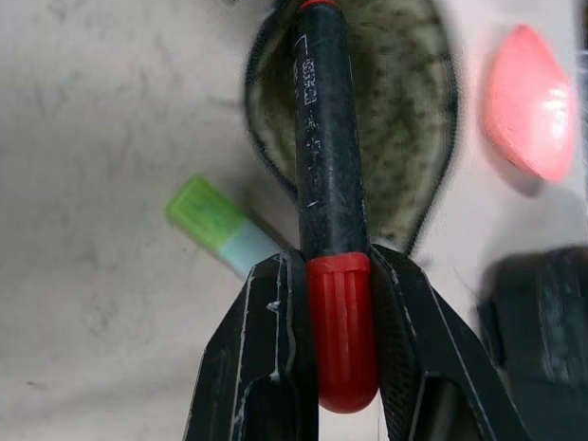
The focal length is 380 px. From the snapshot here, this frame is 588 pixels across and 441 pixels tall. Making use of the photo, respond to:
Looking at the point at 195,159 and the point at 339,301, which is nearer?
the point at 339,301

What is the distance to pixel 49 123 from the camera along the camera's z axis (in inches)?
6.46

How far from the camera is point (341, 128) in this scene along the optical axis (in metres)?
0.105

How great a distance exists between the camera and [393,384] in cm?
6.8

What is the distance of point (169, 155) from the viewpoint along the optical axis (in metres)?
0.193

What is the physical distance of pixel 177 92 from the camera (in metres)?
0.198

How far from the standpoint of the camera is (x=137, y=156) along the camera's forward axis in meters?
0.184

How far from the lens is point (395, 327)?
0.067 metres

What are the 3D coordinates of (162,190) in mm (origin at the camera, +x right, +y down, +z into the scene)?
(-67, -15, 190)

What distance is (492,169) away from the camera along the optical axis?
14.38 inches

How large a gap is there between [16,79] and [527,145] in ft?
1.358

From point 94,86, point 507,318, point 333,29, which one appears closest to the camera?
point 333,29

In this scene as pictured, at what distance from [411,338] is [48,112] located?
17.9 cm

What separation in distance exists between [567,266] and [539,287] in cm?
2.5

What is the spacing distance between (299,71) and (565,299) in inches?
10.68

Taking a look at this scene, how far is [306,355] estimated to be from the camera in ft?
0.204

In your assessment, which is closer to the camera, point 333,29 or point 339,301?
point 339,301

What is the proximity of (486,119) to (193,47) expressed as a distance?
269 mm

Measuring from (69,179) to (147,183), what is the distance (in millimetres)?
34

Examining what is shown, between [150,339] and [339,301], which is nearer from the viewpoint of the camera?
[339,301]

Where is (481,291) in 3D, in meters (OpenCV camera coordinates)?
(0.173, 0.066, 0.343)

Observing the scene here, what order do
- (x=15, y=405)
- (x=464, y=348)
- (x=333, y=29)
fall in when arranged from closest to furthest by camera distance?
(x=464, y=348)
(x=333, y=29)
(x=15, y=405)

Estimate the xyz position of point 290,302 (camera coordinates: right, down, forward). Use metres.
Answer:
(-0.001, 0.016, 0.072)
